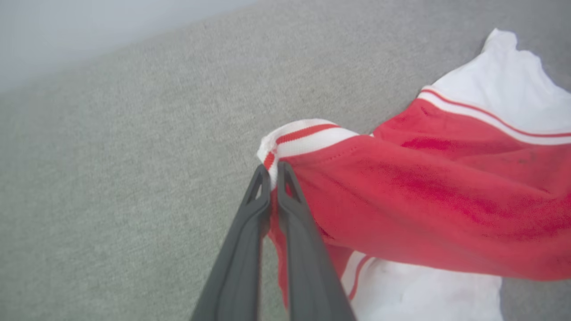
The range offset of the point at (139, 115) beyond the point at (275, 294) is 5.6 cm.
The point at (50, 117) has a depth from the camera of 20.4 cm.
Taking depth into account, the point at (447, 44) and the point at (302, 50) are 15.0 cm apart.
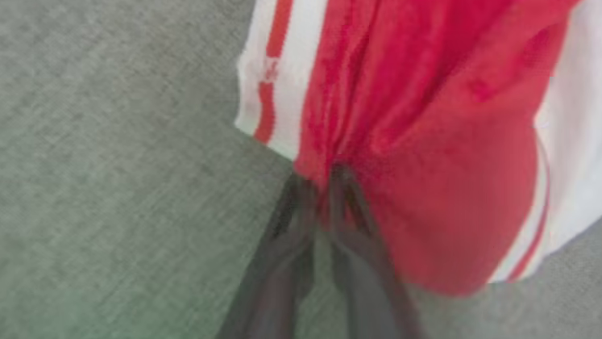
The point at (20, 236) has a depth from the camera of 8.5 cm.
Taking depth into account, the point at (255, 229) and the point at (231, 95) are 3.0 cm apart.
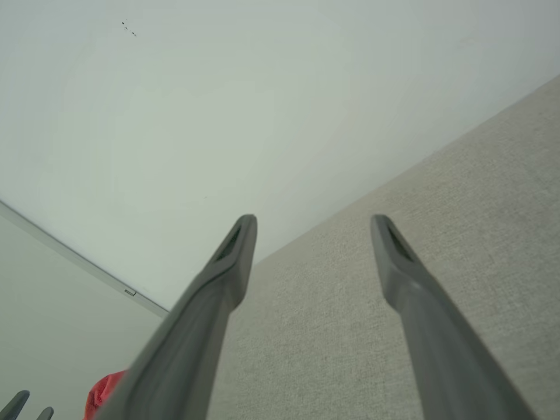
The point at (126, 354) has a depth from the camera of 95.6 cm.
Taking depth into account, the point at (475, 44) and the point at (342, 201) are 39.9 cm apart.
